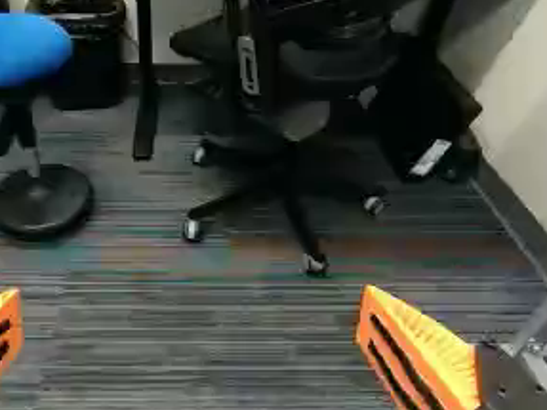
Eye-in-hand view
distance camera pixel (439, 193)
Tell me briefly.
Close to 1.73 m.
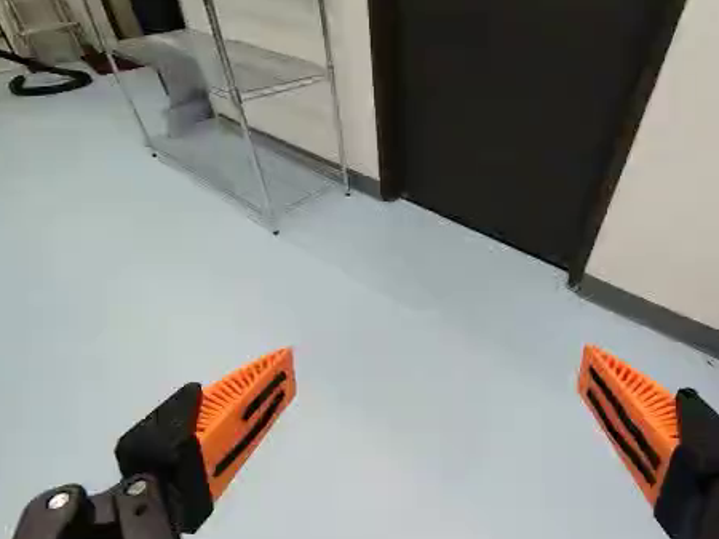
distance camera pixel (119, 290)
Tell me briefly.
Close to 1.53 m.
